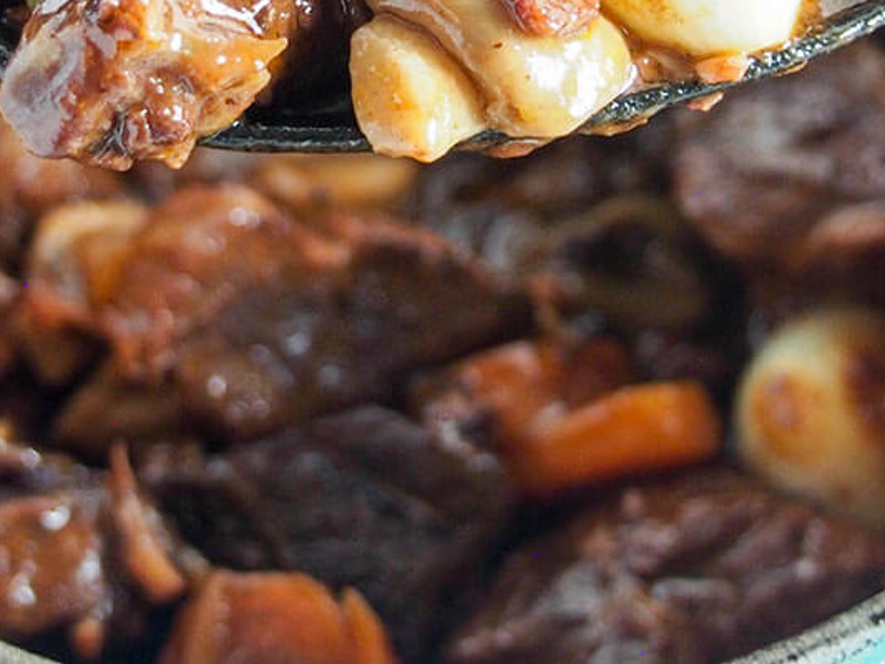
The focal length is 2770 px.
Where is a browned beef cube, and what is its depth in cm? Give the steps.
Location: (276, 319)
Edge pixels: (68, 404), (517, 291)
Span in pixels = sqrt((517 - 68)^2 + (404 - 291)^2) = 463 px
Physical span ≈ 4.7 cm
Distance from the camera = focal length * physical span / span in pixels = 2770 * 4.7 / 463 = 28.1 cm
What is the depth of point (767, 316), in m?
0.286
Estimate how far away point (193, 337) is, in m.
0.279
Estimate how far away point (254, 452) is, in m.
0.275
